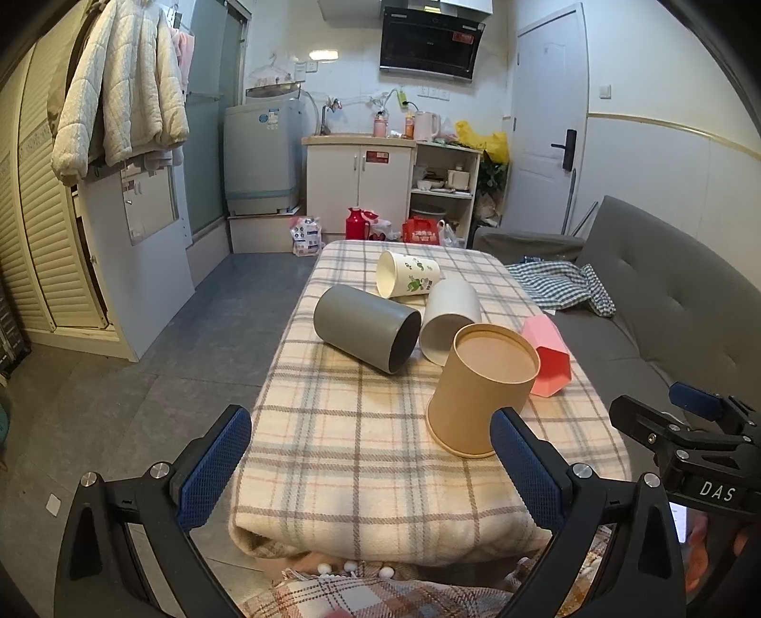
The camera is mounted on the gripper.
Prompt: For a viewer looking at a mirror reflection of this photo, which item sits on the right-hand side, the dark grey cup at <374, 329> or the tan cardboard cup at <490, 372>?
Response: The dark grey cup.

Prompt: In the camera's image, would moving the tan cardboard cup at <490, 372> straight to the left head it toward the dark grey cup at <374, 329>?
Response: Yes.

